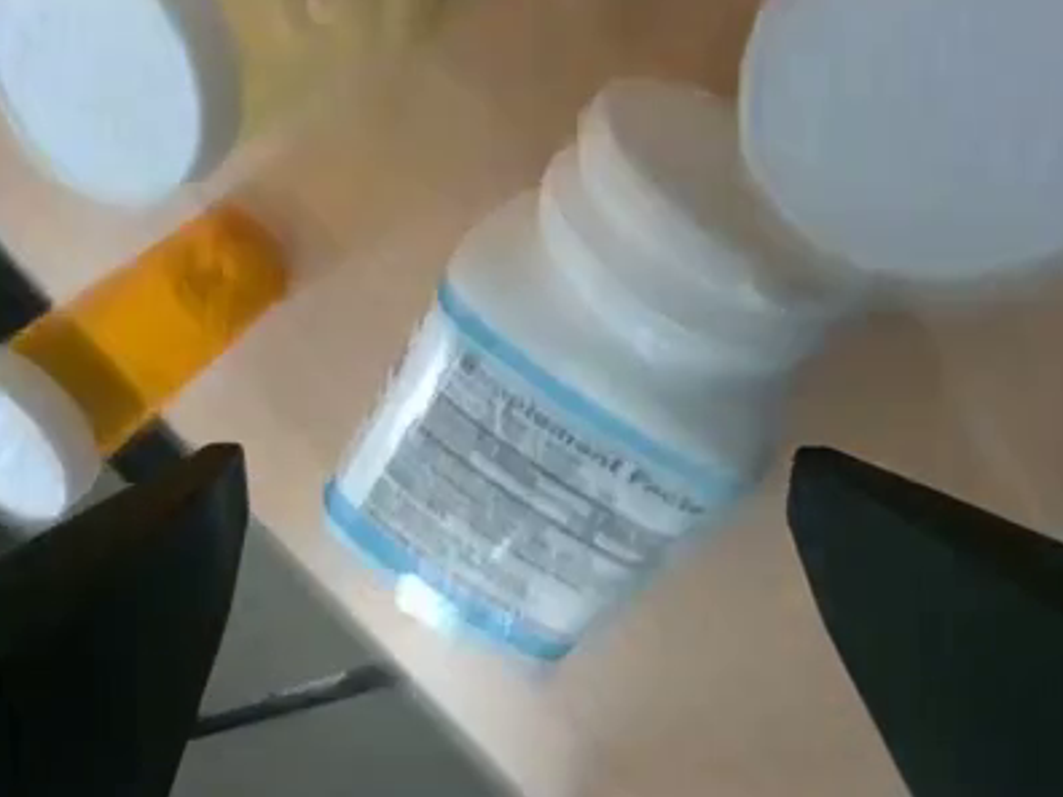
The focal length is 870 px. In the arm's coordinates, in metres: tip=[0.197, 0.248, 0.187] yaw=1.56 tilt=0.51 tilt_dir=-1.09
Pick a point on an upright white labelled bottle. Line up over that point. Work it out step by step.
Upright white labelled bottle: pixel (573, 457)
Spot straight below the gripper: (525, 482)
Offset right in the image ≈ 0.007 m
Offset up in the image ≈ 0.010 m
Image right, in the arm's axes = (cos(yaw), sin(yaw)) = (cos(1.56), sin(1.56)) = (0.011, 1.000)
Image up, in the arm's axes = (-sin(yaw), cos(yaw)) = (-1.000, 0.011)
Move = offset right × image right + offset up × image up = 0.007 × (0.011, 1.000) + 0.010 × (-1.000, 0.011) = (-0.010, 0.007) m
Goal = tip + move = (0.197, 0.248) + (-0.010, 0.007) = (0.187, 0.255) m
Distance to move = √((-0.010)² + 0.007²) = 0.012 m
Lined up already (within 0.02 m)? 0.012 < 0.02, so yes
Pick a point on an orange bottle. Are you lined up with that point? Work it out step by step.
Orange bottle: pixel (116, 363)
Spot straight below the gripper: (525, 482)
Offset right in the image ≈ -0.067 m
Offset up in the image ≈ -0.002 m
Image right, in the arm's axes = (cos(yaw), sin(yaw)) = (cos(1.56), sin(1.56)) = (0.011, 1.000)
Image up, in the arm's axes = (-sin(yaw), cos(yaw)) = (-1.000, 0.011)
Move = offset right × image right + offset up × image up = -0.067 × (0.011, 1.000) + (-0.002) × (-1.000, 0.011) = (0.001, -0.067) m
Goal = tip + move = (0.197, 0.248) + (0.001, -0.067) = (0.198, 0.181) m
Distance to move = √(0.001² + (-0.067)²) = 0.067 m
Lined up (within 0.02 m)? 0.067 ≥ 0.02, so no
